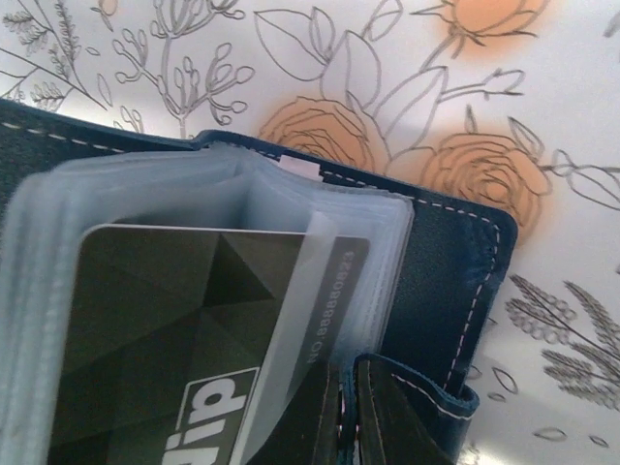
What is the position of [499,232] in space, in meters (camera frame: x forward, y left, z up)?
(0.084, -0.040, 0.000)

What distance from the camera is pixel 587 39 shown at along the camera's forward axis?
74 millimetres

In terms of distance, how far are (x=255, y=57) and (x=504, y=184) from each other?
71mm

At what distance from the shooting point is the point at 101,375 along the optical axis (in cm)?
6.9

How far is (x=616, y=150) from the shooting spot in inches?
2.88

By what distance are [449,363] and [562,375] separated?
2.3cm

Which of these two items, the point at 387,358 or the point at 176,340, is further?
the point at 387,358

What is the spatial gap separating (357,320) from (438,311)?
0.062ft

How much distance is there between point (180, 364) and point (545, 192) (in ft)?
0.257

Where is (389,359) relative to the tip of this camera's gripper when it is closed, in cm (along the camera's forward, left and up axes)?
(0.2, -0.9, 0.5)

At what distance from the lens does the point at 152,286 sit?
0.069 meters

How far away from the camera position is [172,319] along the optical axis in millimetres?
74

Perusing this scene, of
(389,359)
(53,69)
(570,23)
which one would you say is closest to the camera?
(570,23)

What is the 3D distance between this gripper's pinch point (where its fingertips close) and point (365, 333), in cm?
1.2

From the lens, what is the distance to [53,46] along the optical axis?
150 mm

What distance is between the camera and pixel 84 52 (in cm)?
14.3

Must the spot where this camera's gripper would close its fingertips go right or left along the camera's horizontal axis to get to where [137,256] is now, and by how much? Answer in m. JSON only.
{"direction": "left", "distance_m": 0.037}

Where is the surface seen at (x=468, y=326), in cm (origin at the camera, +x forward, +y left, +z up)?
(8.9, -3.5, -2.1)

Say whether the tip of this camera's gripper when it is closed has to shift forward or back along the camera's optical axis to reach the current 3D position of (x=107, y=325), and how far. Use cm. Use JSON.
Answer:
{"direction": "back", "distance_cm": 2.8}

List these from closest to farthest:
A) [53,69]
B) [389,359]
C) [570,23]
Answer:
[570,23], [389,359], [53,69]

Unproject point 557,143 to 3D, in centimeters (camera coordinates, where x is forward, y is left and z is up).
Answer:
(7.8, -4.9, 1.8)

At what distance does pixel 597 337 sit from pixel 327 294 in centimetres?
5.6

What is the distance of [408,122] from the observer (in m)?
0.092

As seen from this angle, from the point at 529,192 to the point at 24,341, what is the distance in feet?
0.297

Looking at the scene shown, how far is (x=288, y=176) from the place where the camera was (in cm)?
9.4

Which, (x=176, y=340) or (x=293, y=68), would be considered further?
(x=293, y=68)
